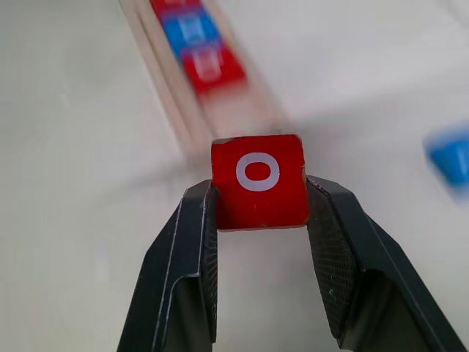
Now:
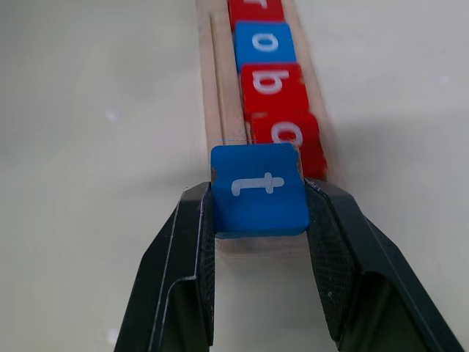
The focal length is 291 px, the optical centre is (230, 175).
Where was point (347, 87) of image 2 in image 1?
[262, 61]
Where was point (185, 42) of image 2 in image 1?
[123, 45]
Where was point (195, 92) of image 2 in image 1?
[137, 84]
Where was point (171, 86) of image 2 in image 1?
[117, 82]
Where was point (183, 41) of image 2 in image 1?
[121, 44]
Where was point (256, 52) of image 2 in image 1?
[183, 44]
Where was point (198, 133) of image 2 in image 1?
[145, 116]
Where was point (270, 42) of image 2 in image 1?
[194, 35]
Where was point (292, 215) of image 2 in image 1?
moved
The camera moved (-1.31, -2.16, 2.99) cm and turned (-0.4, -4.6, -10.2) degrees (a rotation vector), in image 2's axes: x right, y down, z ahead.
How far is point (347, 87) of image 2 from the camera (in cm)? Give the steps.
Match in image 1: (262, 61)
Lens distortion: small
Without the rotation = (262, 61) rotated by (0.4, 4.6, 10.2) degrees = (306, 67)
Shift in x = 306 - 347 = -41 px
Pixels from centre = 306 - 230 = 76 px
Depth = (focal length · move right - pixels from centre · move ahead) / shift = (291 · (-1.31) - 76 · 2.99) / (-41) = (-381.21 - 227.24) / (-41) = -608.45 / (-41) = 14.8 cm
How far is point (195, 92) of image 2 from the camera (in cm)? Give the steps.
Match in image 1: (137, 84)
Lens distortion: small
Without the rotation = (137, 84) rotated by (0.4, 4.6, 10.2) degrees = (179, 71)
Shift in y = 71 - 92 = -21 px
Pixels from centre = 71 - 175 = -104 px
Depth = (focal length · move down - pixels from centre · move ahead) / shift = (291 · (-2.16) - (-104) · 2.99) / (-21) = (-628.56 - (-310.96)) / (-21) = -317.6 / (-21) = 15.1 cm
